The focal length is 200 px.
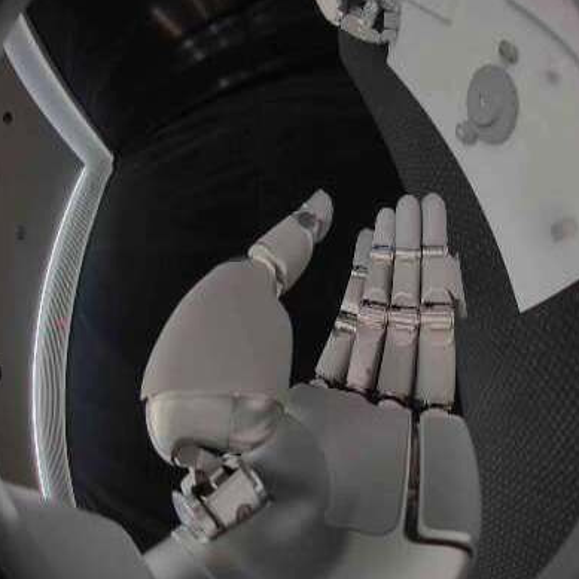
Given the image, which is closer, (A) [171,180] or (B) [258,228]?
(B) [258,228]

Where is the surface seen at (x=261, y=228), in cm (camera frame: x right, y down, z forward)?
(-10.3, -17.5, 71.2)

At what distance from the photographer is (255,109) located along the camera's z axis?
946 millimetres

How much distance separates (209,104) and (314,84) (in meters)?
0.707

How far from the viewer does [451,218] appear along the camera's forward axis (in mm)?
212

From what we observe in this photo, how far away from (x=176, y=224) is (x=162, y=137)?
0.742 meters

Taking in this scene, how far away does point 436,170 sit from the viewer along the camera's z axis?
21.9 centimetres

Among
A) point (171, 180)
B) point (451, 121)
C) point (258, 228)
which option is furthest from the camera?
point (171, 180)

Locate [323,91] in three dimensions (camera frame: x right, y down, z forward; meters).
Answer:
(0.178, -0.882, 0.897)

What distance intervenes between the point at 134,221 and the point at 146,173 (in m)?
0.299

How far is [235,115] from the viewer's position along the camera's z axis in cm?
96.4

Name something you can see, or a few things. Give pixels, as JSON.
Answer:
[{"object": "board", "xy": [569, 194]}]

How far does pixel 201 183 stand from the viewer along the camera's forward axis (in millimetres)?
858

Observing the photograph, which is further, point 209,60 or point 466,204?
point 209,60

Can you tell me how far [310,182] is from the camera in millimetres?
697

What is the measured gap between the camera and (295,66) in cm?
96.6

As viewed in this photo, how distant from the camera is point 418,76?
18.0 cm

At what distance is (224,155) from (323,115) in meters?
0.511
